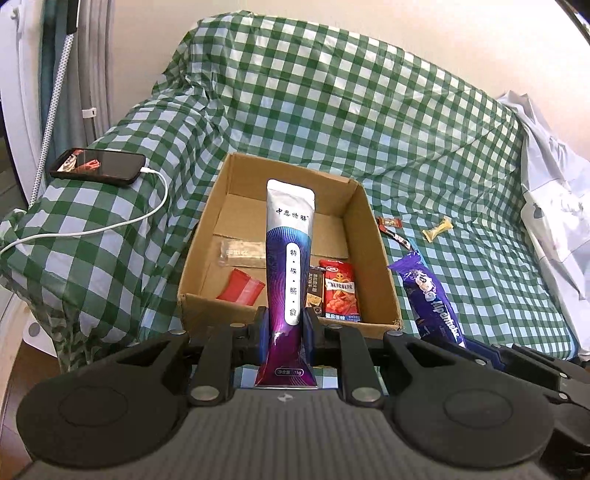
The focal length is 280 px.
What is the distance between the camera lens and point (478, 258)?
2.150ft

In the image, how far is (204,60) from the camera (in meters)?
0.589

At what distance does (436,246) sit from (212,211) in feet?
1.860

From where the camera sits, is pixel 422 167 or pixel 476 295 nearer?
pixel 476 295

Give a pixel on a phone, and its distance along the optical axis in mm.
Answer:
[98,164], 326 mm

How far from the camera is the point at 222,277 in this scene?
414 mm

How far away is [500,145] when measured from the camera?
71.9cm

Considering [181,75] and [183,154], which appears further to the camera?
[181,75]

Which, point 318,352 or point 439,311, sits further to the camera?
point 439,311

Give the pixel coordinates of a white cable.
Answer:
[127, 223]

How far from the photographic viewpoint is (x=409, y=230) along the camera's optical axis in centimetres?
66.9

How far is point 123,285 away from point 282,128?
57.5 centimetres

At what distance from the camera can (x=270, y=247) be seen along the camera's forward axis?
0.171 meters

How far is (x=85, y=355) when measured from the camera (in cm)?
26.5

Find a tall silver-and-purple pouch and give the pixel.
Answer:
[290,266]

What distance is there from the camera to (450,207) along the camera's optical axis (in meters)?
0.786

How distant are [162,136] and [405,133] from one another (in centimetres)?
64.8

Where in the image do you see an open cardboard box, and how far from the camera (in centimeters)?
(360, 207), 51.5 centimeters

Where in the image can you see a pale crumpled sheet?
(553, 207)

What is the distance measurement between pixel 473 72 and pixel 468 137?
31.5 cm

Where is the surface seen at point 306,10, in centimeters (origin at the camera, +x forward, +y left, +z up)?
(61.1, -6.1, 72.6)

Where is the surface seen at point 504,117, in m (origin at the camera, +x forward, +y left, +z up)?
(0.668, -0.780, 0.463)

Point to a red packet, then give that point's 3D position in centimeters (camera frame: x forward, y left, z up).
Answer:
[242,290], at (39.4, 6.6, -6.4)
